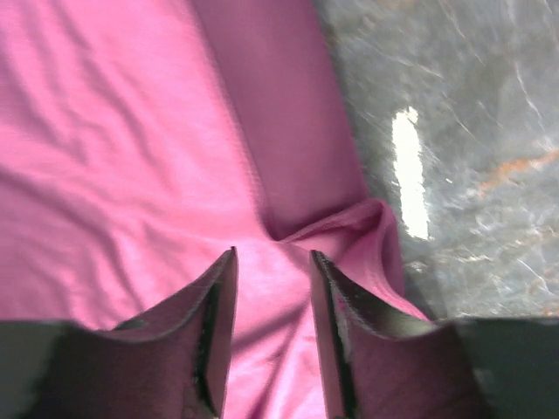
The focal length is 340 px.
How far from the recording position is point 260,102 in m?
0.179

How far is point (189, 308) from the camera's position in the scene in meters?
0.084

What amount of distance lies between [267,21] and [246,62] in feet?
0.071

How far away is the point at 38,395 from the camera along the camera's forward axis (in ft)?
0.100

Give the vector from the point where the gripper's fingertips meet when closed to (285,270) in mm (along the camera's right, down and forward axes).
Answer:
(6, 17, 66)

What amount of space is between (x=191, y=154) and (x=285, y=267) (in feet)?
0.291

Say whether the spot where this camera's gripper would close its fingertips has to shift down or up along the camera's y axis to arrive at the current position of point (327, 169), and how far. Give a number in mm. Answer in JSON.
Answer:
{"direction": "up", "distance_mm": 43}

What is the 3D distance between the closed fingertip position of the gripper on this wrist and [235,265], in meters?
0.021

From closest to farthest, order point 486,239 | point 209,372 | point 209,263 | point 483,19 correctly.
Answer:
point 209,372 < point 483,19 < point 486,239 < point 209,263

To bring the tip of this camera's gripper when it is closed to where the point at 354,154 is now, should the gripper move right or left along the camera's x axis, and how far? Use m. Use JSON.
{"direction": "right", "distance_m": 0.042}

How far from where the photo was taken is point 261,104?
180 millimetres

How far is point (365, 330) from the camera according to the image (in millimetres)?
65

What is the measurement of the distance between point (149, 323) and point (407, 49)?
155 mm

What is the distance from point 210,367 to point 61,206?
8.20 inches

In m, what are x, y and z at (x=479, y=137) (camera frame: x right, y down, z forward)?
(0.096, -0.035, 0.162)

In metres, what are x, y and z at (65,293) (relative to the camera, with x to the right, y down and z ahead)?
(-0.170, 0.067, 0.270)

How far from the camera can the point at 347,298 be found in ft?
0.298

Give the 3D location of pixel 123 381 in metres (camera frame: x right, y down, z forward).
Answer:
(-0.021, 0.023, 0.046)

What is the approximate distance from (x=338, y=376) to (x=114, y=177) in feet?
0.628

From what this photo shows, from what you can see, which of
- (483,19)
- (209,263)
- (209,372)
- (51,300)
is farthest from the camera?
(51,300)

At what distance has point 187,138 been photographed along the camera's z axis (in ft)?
0.644

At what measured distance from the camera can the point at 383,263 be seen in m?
0.184

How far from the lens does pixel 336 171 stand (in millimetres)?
184

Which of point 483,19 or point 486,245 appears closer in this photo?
point 483,19

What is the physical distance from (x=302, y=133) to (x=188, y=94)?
2.62 inches

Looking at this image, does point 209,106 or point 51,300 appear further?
point 51,300

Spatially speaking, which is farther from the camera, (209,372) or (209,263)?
(209,263)
